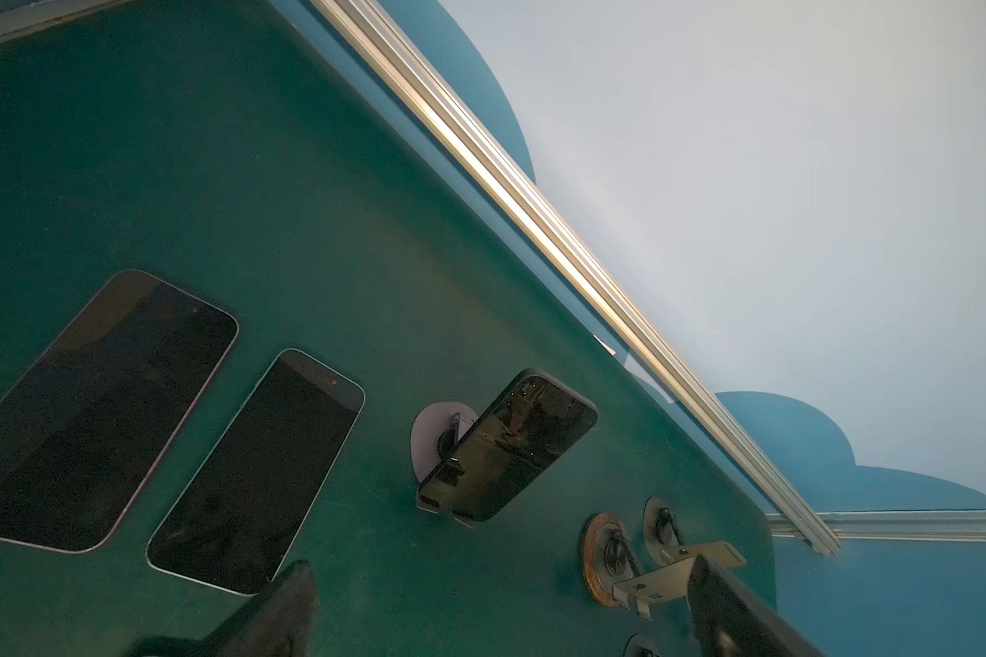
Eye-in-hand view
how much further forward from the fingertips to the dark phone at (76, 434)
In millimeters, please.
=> 108 millimeters
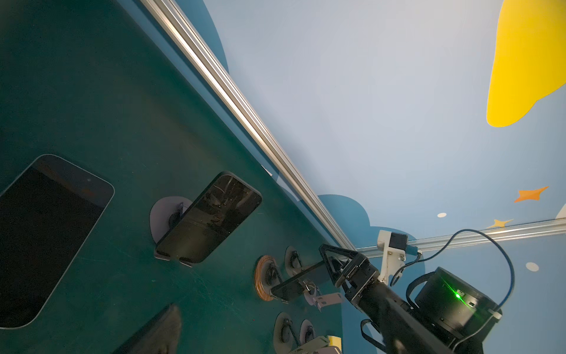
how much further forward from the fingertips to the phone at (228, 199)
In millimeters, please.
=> 157 millimeters
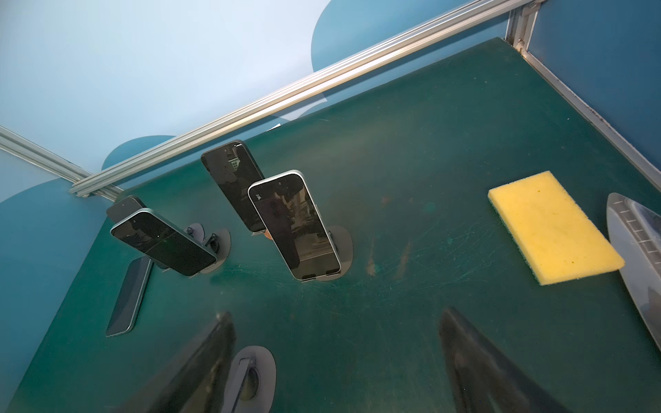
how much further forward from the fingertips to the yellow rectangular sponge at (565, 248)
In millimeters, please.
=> 130 millimeters
